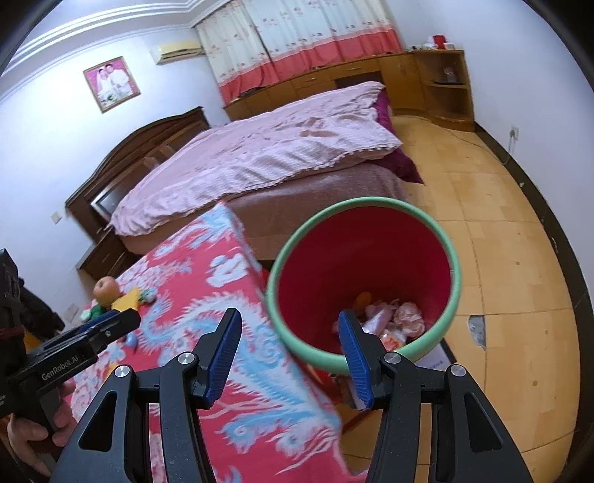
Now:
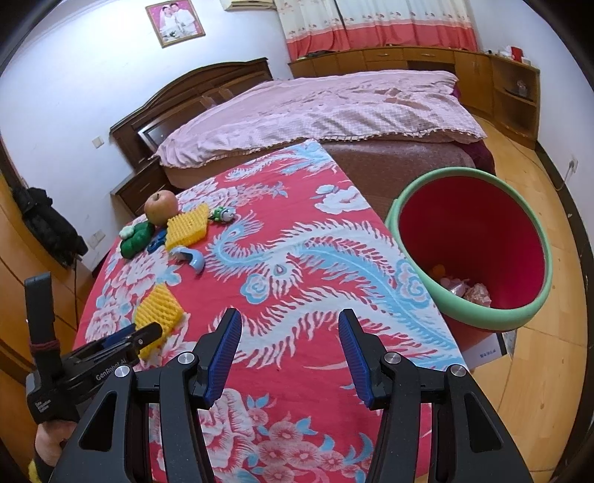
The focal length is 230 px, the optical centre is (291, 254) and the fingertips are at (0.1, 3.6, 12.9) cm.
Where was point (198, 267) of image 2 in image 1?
[132, 344]
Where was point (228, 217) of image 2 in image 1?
[150, 298]
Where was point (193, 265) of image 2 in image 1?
[128, 343]
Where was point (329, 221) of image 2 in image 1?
[214, 295]
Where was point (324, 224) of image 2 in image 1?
[210, 298]
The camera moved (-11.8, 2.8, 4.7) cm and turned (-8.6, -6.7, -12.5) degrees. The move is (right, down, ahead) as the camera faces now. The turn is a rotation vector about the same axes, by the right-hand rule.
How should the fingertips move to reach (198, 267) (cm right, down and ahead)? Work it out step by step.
Same point in image 1: (132, 344)
Lens distortion: too large to triangulate
Depth ~ 26.9 cm
Right of the camera ~ -11.6 cm
Down from the camera ~ 1.6 cm
From the fingertips = (right, down, depth) - fingertips = (-11.6, 1.6, 26.9) - (0.1, 3.6, 12.9) = (-11.7, -2.0, 14.0) cm
Between the fingers? no
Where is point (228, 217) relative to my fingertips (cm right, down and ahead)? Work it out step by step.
Same point in image 1: (150, 298)
Lens distortion: too large to triangulate
Depth ~ 32.5 cm
Right of the camera ~ -9.3 cm
Down from the camera ~ -5.4 cm
From the fingertips = (right, down, depth) - fingertips = (-9.3, -5.4, 32.5) - (0.1, 3.6, 12.9) = (-9.4, -9.0, 19.6) cm
Between the fingers? no
